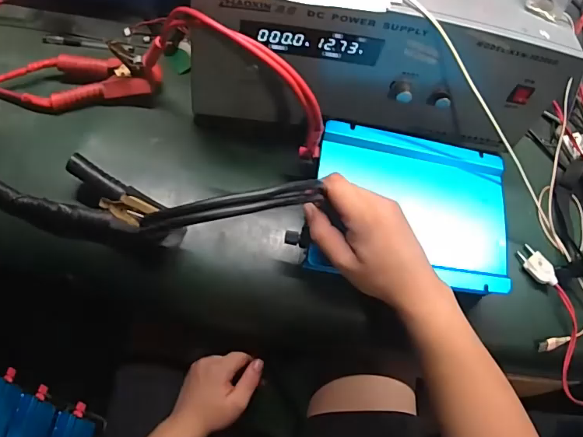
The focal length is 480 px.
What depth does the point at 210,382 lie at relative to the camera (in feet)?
1.726

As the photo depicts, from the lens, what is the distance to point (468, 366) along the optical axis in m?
0.367

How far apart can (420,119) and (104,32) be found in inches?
18.18

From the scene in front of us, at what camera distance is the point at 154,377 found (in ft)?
2.023

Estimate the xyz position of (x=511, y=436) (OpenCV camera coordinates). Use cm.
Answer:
(18.1, 18.8, 34.0)

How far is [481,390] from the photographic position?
35.7cm

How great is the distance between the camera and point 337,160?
53.4 cm

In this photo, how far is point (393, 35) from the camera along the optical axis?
0.441 m

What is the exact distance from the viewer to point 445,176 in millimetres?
532

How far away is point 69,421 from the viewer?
632 mm

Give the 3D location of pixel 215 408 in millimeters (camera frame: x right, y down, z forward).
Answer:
(-87, 218, 511)

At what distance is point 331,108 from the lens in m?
0.538

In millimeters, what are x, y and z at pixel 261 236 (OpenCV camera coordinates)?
(-32, 19, 519)
